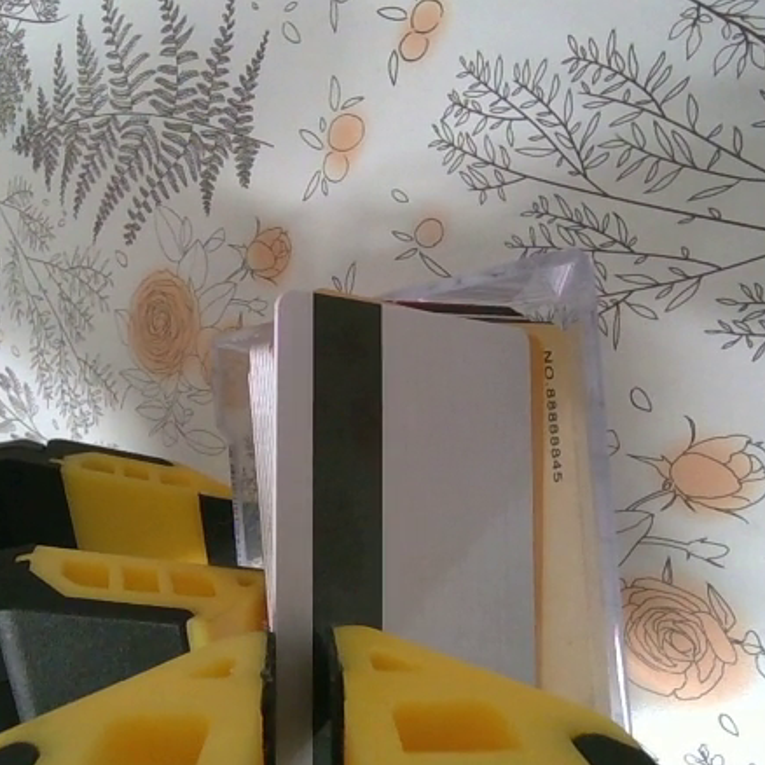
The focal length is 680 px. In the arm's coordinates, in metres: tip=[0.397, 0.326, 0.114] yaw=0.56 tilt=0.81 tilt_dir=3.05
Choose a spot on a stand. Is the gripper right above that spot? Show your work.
Stand: pixel (577, 289)
Where the gripper would land: (373, 628)
Offset right in the picture ~ 0.010 m
Offset up in the picture ~ 0.062 m
Picture right, in the arm's axes = (cos(yaw), sin(yaw)) = (cos(0.56), sin(0.56)) = (0.847, 0.531)
Picture up, in the arm's axes = (-sin(yaw), cos(yaw)) = (-0.531, 0.847)
Move = offset right * picture right + offset up * picture up = 0.010 * (0.847, 0.531) + 0.062 * (-0.531, 0.847) = (-0.024, 0.058) m
New position = tip + move = (0.397, 0.326) + (-0.024, 0.058) = (0.373, 0.384) m
Length of the move = sqrt((-0.024)**2 + 0.058**2) = 0.063 m
Lined up (within 0.02 m)? 0.063 >= 0.02, so no
